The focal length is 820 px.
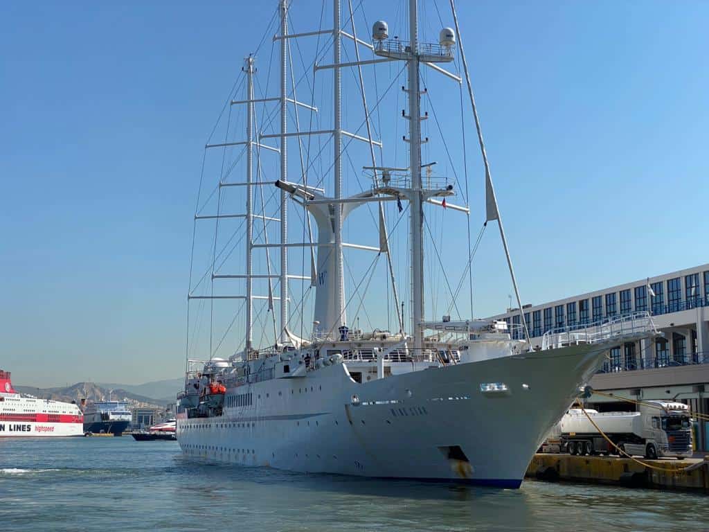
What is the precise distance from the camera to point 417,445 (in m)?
30.7

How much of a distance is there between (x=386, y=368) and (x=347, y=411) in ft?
8.22

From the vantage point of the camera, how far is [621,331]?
26.6 metres

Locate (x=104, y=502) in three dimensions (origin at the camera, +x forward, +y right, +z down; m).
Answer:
(29.00, -8.80, 8.33)

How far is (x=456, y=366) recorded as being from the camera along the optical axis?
28.4 m

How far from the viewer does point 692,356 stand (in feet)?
176

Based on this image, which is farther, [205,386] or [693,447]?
[205,386]

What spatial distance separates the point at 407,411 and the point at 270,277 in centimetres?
3307

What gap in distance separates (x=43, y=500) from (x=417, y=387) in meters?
14.1

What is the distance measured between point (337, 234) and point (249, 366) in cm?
1022

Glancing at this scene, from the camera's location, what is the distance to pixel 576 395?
29.0 metres

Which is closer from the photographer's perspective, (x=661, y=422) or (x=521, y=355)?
(x=521, y=355)

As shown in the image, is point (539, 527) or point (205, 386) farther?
point (205, 386)

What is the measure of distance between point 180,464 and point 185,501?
88.7 ft

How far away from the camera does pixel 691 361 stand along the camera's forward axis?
5291cm

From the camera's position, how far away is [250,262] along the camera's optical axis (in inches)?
2505

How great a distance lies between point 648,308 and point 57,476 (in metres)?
42.1

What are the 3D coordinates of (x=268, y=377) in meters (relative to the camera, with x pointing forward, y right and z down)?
(43.66, -4.57, 5.90)

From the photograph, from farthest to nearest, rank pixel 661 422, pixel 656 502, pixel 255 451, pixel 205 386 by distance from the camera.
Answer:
1. pixel 205 386
2. pixel 255 451
3. pixel 661 422
4. pixel 656 502

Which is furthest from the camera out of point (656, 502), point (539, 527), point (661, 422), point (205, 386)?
point (205, 386)

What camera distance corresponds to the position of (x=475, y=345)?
103 ft

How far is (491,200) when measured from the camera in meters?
30.9

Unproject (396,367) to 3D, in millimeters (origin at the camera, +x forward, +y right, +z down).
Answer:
(33625, 1712, 4145)
